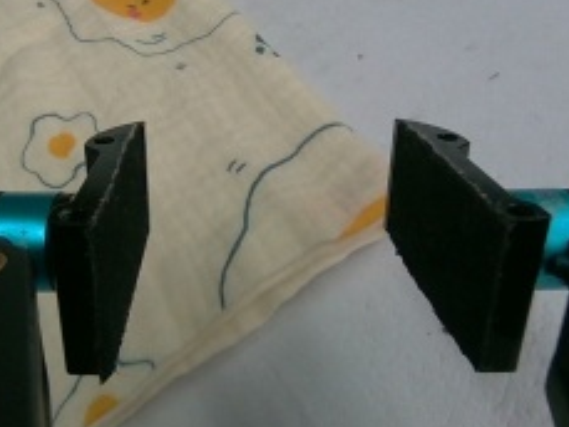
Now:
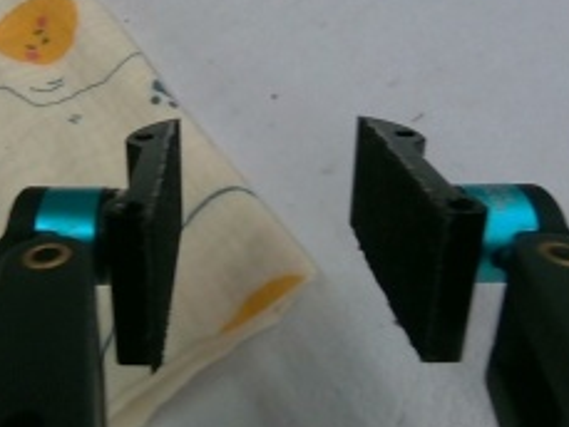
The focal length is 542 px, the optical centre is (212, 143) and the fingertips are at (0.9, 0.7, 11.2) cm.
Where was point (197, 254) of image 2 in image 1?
[308, 177]
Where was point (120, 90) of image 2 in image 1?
[224, 42]
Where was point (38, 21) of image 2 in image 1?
out of view
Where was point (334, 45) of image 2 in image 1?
[412, 15]
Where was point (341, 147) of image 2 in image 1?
[427, 98]
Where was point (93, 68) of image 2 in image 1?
[195, 23]
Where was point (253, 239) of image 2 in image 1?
[361, 164]
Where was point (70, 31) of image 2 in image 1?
out of view
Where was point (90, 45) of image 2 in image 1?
[192, 4]
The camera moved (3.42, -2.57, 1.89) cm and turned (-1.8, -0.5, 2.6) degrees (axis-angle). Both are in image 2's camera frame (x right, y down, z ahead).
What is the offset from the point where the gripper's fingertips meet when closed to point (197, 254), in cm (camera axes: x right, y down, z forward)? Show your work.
In image 1: (308, 177)
Lens distortion: small
Corrected for the turn = (308, 177) rotated by (1.8, 0.5, -2.6) degrees = (314, 155)
Disparity in x = 314 - 197 = 117 px
Pixels from centre = 314 - 212 = 102 px
Depth = (focal length * move right - pixels from centre * move ahead) / disparity = (542 * 3.42 - 102 * 1.89) / 117 = (1853.64 - 192.78) / 117 = 1660.86 / 117 = 14.2 cm
Right of the camera = (x - centre x) * depth / focal length = (197 - 212) * 14.2 / 542 = -0.4 cm
Down from the camera = (y - centre y) * depth / focal length = (254 - 143) * 14.2 / 542 = 2.9 cm
Offset = (right, down, depth) - fingertips = (-0.4, 2.9, 14.2) - (0.9, 0.7, 11.2) = (-1.3, 2.2, 3.0) cm
Would closing now pinch that exact spot? no
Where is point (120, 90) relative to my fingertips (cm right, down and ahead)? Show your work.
In image 1: (224, 42)
Lens distortion: small
Corrected for the turn = (224, 42) rotated by (1.8, 0.5, -2.6) degrees = (224, 24)
Disparity in x = 224 - 120 = 104 px
Pixels from centre = 224 - 212 = 12 px
Depth = (focal length * move right - pixels from centre * move ahead) / disparity = (542 * 3.42 - 12 * 1.89) / 104 = (1853.64 - 22.68) / 104 = 1830.96 / 104 = 17.6 cm
Right of the camera = (x - centre x) * depth / focal length = (120 - 212) * 17.6 / 542 = -3.0 cm
Down from the camera = (y - centre y) * depth / focal length = (90 - 143) * 17.6 / 542 = -1.7 cm
Offset = (right, down, depth) - fingertips = (-3.0, -1.7, 17.6) - (0.9, 0.7, 11.2) = (-3.9, -2.4, 6.4) cm
Would closing now pinch that exact spot? no
